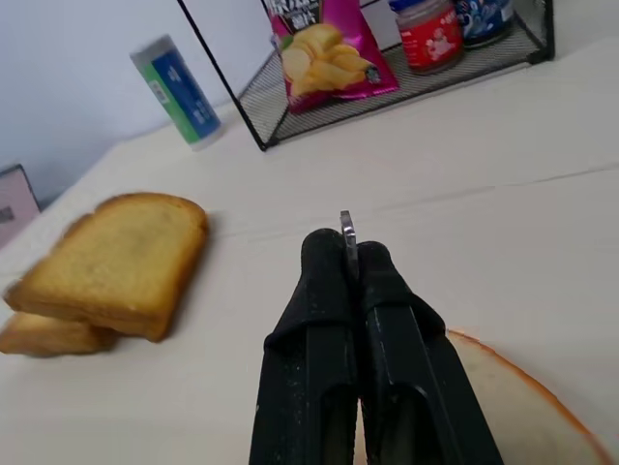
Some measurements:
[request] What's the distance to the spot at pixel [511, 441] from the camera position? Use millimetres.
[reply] 129 mm
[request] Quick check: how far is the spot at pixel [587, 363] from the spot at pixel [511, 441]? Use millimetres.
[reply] 49 mm
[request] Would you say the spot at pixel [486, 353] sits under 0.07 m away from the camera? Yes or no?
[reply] No
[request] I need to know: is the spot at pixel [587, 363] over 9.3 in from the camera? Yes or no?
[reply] No
